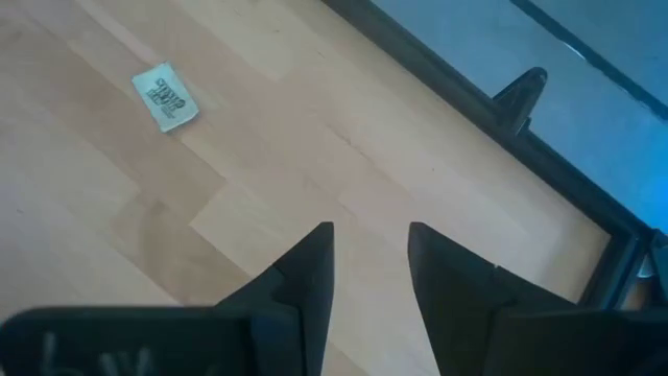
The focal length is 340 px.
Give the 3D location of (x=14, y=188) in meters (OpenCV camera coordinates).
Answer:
(-0.240, 0.000, 0.251)

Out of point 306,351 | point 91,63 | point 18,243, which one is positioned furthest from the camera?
point 91,63

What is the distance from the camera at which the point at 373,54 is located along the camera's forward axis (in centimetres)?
32.6

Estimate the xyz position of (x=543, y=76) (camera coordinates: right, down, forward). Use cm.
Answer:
(19.4, -10.3, 31.0)

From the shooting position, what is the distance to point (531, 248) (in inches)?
12.15

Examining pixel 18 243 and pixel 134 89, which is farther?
pixel 134 89

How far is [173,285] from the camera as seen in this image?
25.5 cm

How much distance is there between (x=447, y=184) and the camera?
30.9cm

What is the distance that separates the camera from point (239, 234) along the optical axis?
27.1 centimetres

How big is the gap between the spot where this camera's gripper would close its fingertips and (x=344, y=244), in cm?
17.6

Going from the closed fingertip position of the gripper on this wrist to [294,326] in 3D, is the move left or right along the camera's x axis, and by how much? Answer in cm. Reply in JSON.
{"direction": "left", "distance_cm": 1.8}

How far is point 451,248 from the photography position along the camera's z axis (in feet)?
0.277

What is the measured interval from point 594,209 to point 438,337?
325 millimetres

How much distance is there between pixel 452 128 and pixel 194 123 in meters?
0.234

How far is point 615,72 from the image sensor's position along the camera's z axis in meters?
1.485

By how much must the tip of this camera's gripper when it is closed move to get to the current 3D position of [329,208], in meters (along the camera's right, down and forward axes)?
(-0.014, -0.002, 0.178)

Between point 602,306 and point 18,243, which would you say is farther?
point 602,306

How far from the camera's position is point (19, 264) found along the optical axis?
0.792 feet

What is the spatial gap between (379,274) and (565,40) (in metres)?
1.627

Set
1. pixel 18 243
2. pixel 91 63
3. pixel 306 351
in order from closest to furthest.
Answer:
pixel 306 351 → pixel 18 243 → pixel 91 63

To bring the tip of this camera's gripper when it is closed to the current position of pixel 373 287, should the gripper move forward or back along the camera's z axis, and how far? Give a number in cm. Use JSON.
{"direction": "forward", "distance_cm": 16.9}

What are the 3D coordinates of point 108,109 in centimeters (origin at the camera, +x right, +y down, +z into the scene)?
(-18.5, -6.5, 27.5)

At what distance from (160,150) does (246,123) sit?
0.073 meters

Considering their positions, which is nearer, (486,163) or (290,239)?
(290,239)

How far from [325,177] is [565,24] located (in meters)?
1.676

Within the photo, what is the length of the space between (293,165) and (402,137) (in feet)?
0.340

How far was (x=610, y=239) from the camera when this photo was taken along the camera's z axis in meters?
0.320
